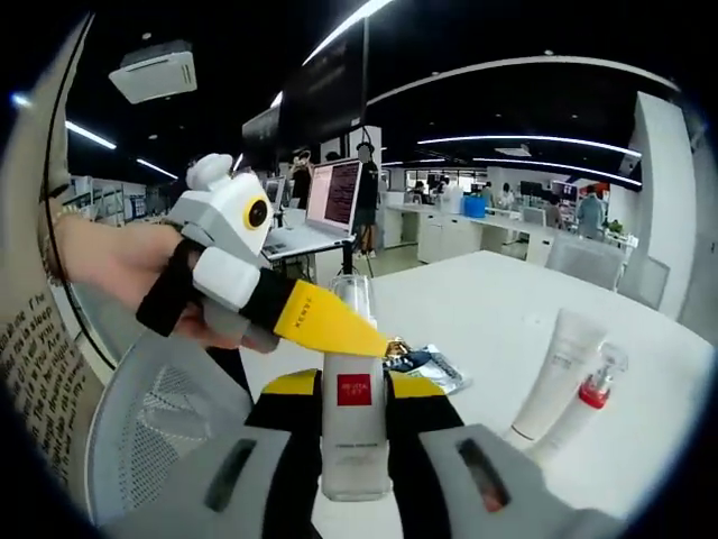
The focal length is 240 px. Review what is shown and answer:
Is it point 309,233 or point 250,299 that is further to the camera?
point 309,233

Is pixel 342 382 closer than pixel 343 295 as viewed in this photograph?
Yes

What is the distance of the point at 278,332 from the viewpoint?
9.5 cm

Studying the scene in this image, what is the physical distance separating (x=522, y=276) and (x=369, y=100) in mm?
3890

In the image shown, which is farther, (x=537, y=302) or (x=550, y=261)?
(x=550, y=261)

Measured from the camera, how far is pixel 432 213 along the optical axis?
2907mm

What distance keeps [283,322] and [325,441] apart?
0.179ft

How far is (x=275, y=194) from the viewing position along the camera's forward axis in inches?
58.79

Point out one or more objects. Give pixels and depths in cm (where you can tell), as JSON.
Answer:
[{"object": "tube", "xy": [558, 368]}, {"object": "red square label", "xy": [353, 390], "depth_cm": 9.3}, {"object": "red-capped bottle", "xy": [588, 396]}]

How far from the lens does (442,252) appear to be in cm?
283.4

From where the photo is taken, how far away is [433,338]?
43.4cm

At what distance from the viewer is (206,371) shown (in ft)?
0.770

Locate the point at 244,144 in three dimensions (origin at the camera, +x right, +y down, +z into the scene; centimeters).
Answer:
(-90.3, -99.5, 154.0)

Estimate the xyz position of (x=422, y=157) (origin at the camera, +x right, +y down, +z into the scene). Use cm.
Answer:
(150.2, -256.2, 487.3)

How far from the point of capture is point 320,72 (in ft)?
1.752

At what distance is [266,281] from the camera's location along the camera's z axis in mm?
102

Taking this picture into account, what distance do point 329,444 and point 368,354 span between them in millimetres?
45

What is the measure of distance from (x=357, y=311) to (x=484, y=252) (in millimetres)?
1151
